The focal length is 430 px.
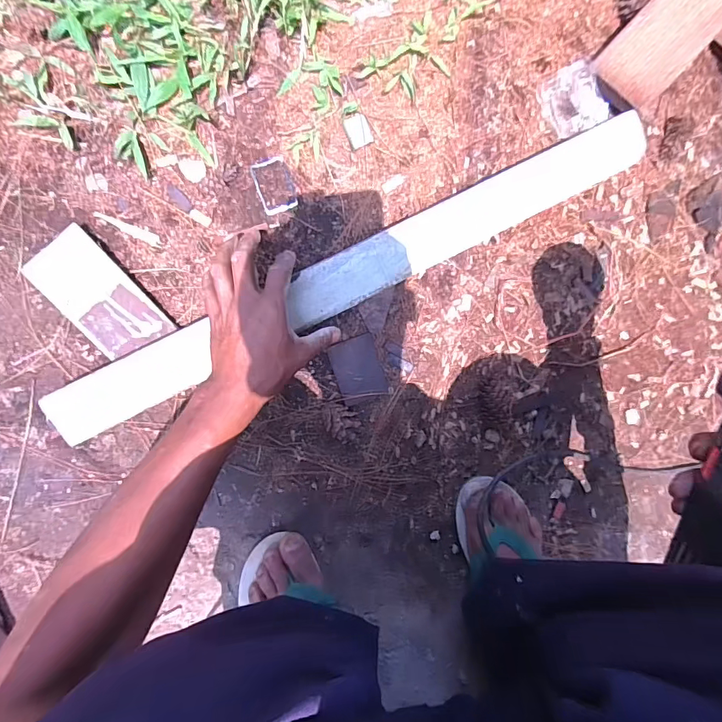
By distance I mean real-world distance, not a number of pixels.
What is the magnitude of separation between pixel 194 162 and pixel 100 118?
105 millimetres

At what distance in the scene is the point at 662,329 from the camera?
0.581 m

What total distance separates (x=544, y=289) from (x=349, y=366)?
0.901 feet

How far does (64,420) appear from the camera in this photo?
17.50 inches

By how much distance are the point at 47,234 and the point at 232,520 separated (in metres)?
0.388

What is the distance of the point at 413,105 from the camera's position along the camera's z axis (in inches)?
20.25

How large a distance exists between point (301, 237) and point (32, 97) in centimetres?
31.1

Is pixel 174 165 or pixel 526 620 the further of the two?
pixel 174 165

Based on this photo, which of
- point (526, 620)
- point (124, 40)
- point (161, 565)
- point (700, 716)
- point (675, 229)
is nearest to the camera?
point (700, 716)

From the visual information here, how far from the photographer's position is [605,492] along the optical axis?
584 millimetres

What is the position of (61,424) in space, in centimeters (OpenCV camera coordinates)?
(-31.3, 6.7, 44.5)

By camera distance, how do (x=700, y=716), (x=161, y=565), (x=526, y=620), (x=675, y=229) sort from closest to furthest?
(x=700, y=716) < (x=161, y=565) < (x=526, y=620) < (x=675, y=229)

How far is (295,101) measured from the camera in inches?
19.42

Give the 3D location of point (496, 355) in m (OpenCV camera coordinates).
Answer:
(0.175, -0.007, 0.550)

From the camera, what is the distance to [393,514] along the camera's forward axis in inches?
21.45

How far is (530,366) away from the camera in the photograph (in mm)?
557

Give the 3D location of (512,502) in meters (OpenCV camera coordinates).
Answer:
(0.194, 0.182, 0.545)

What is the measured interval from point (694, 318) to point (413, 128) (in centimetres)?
45.7

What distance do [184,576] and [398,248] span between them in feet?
1.489

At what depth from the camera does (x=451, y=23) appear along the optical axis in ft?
1.643

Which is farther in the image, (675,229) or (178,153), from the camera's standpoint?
(675,229)

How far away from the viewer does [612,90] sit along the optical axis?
1.710 feet

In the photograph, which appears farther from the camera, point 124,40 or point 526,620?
point 124,40
